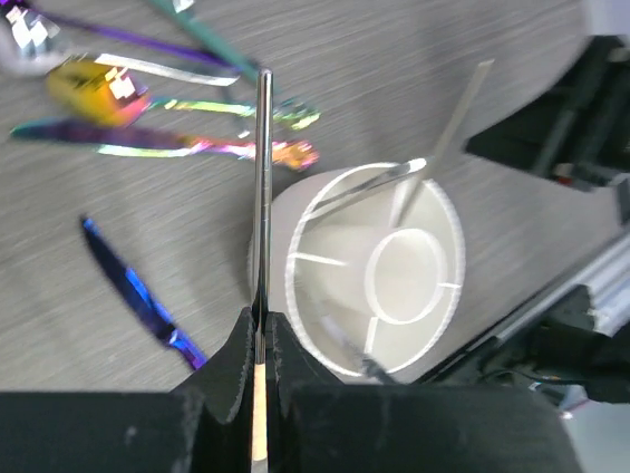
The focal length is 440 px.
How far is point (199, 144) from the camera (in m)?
0.333
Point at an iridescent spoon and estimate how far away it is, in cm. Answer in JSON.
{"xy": [110, 97], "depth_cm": 28.2}
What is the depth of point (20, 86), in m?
0.283
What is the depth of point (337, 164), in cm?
38.9
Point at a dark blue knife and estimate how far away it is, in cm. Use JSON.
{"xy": [153, 315], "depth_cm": 33.1}
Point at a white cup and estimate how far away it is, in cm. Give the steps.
Position in the image: (374, 270)
Endpoints: (370, 314), (374, 228)
Size in pixels = sqrt((374 - 370)^2 + (314 - 228)^2) = 86 px
Real size: about 5.8 cm
Distance from the camera = focal length * real size / size in pixels = 440 * 5.8 / 86 = 29.7 cm
